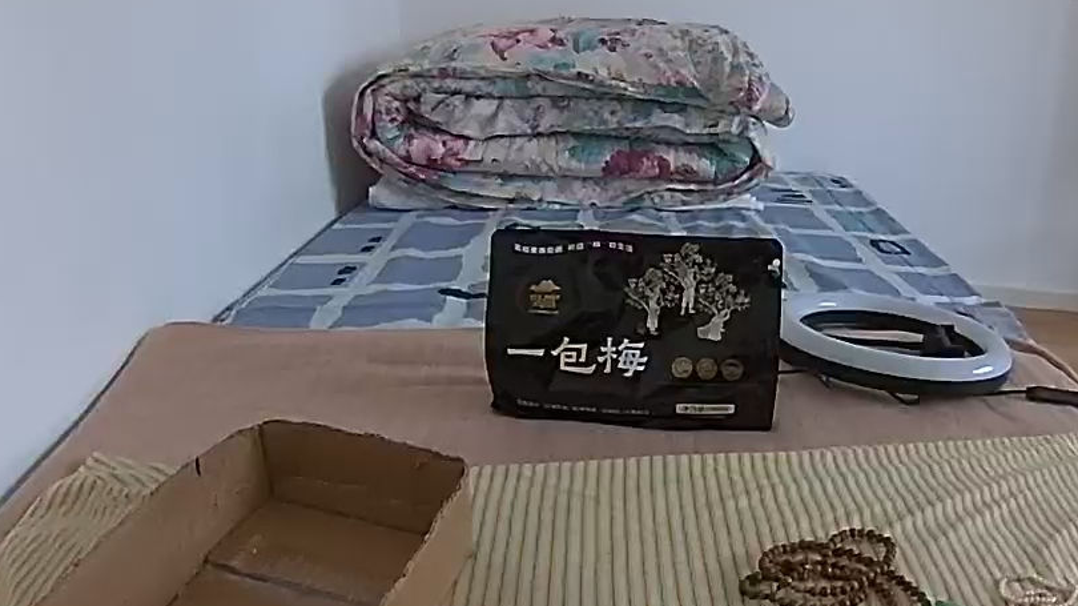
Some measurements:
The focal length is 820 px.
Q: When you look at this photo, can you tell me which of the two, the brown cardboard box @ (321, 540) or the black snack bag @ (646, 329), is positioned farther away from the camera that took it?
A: The black snack bag.
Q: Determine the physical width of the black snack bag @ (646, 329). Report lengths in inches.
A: Around 6.1in.
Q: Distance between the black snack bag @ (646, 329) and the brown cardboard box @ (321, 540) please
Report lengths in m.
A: Around 0.305m.
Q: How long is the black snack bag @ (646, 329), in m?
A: Around 0.238m.
